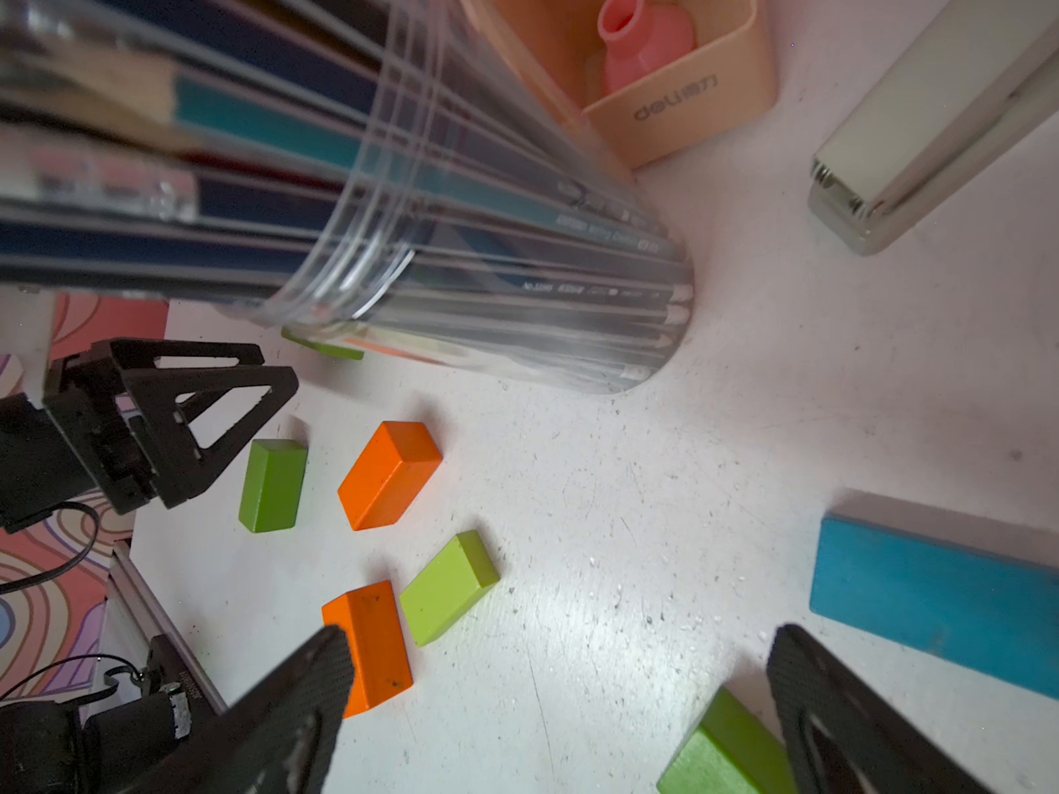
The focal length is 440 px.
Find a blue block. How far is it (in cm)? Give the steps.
Location: (948, 605)
Endpoints: (936, 656), (962, 547)
Apparent span = √((962 − 936)² + (656 − 547)²) = 112 px
Actual span ≈ 3.1 cm
Depth = focal length × actual span / apparent span = 440 × 3.1 / 112 = 12.2 cm
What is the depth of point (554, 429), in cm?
22.5
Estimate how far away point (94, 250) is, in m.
0.060
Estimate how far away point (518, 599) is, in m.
0.229
